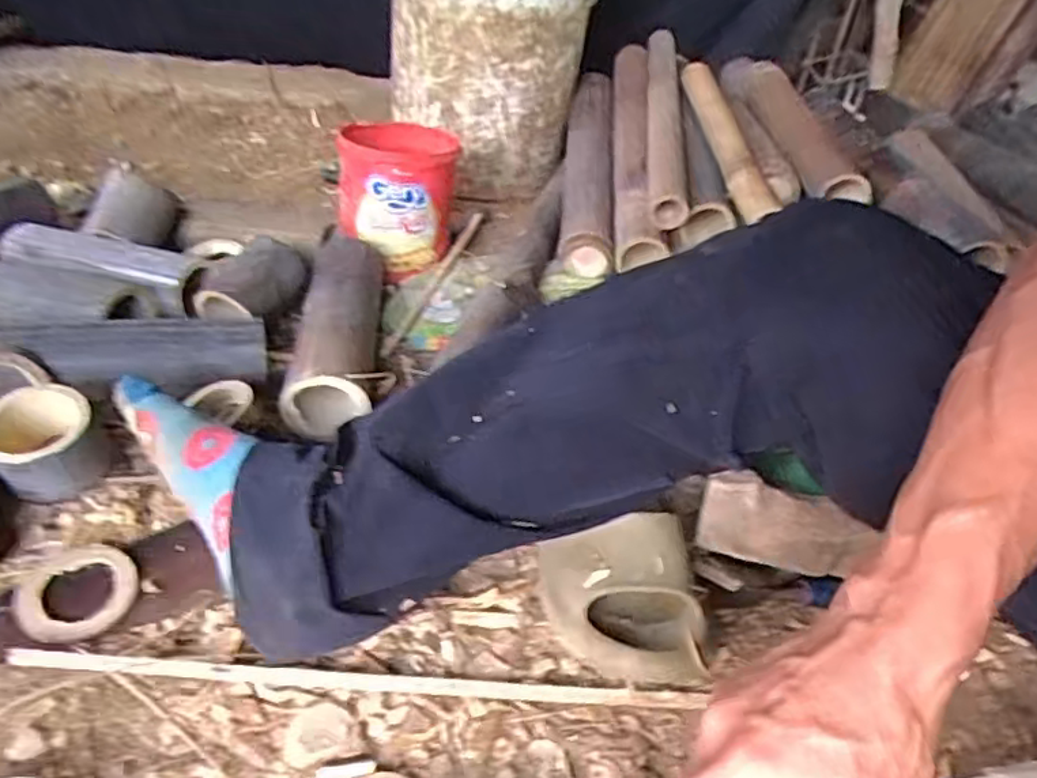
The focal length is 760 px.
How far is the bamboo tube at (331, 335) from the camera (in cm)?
75.3
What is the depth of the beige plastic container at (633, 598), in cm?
50.9
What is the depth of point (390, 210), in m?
0.853
